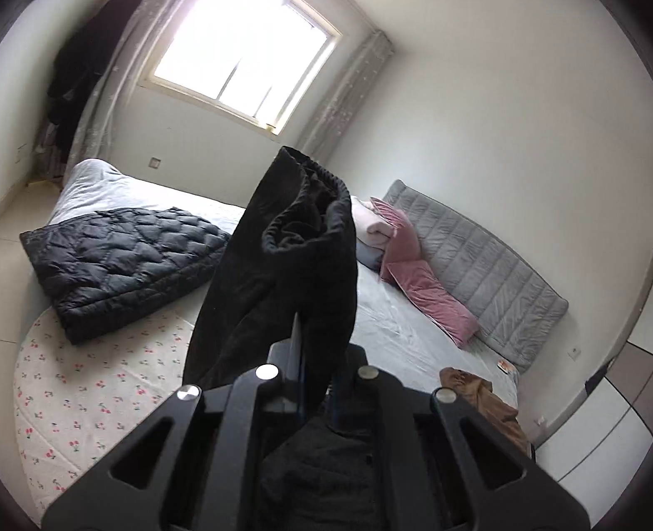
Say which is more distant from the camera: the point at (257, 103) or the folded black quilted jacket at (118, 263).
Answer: The point at (257, 103).
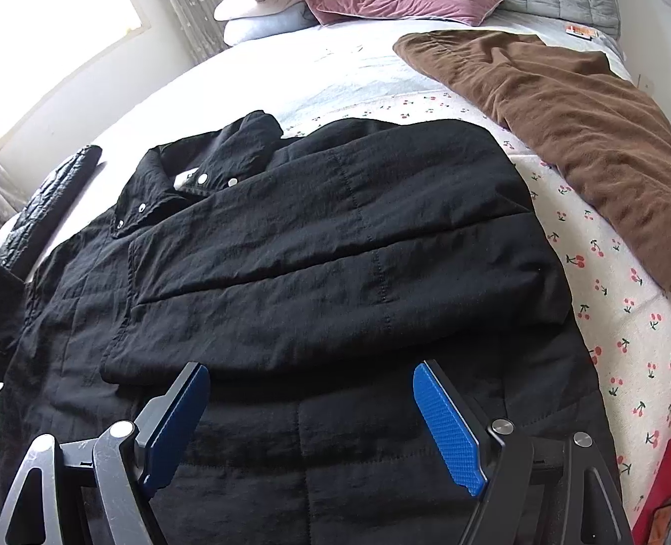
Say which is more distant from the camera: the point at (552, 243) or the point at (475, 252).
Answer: The point at (552, 243).
